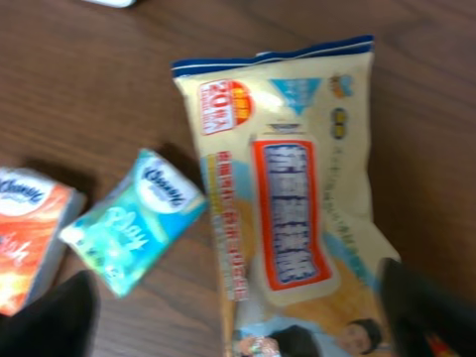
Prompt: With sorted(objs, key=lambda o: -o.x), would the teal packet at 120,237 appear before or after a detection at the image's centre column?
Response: after

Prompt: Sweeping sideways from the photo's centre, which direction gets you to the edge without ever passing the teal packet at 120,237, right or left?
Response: right

